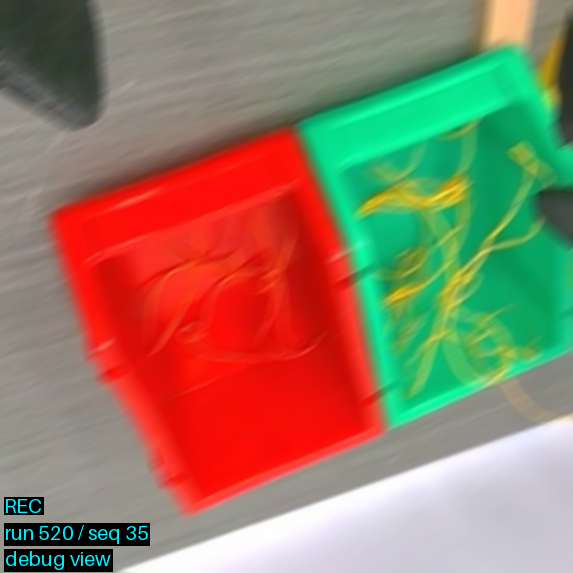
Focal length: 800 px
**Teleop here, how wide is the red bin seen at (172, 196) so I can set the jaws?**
0.122 m.

